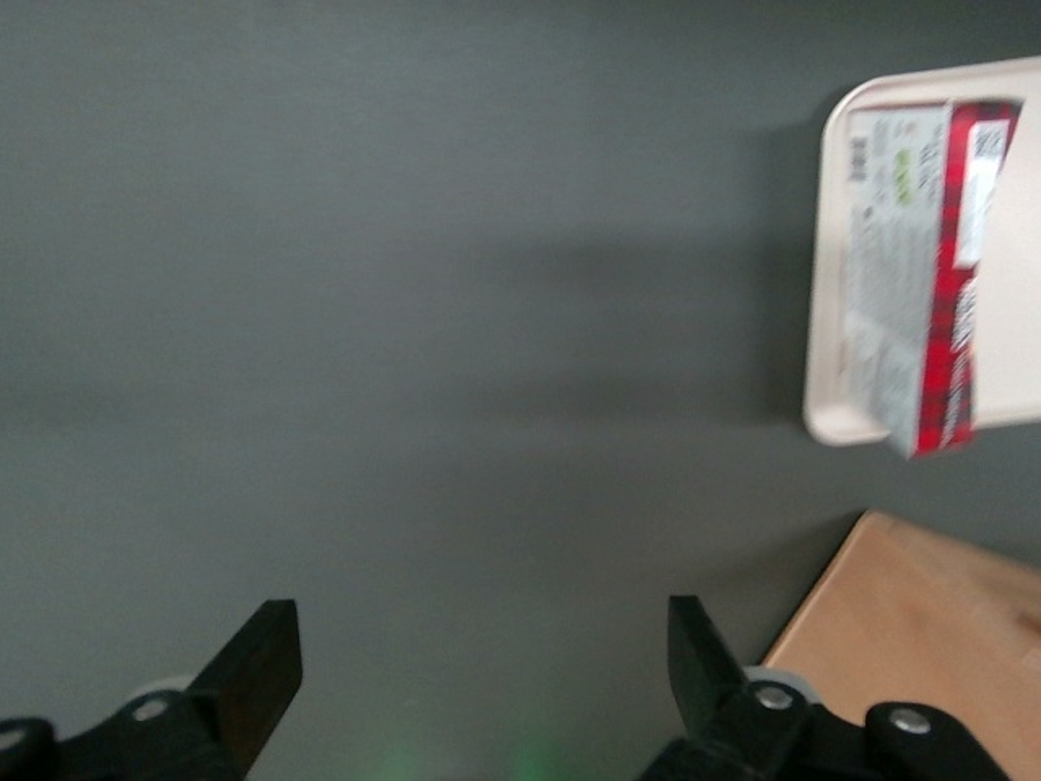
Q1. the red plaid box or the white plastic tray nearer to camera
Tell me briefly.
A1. Looks like the red plaid box.

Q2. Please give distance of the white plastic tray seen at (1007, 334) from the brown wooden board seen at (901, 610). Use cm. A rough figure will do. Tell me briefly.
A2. About 23 centimetres, straight-line.

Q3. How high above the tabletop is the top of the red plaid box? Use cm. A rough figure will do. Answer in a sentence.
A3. Its top is 11 centimetres up.

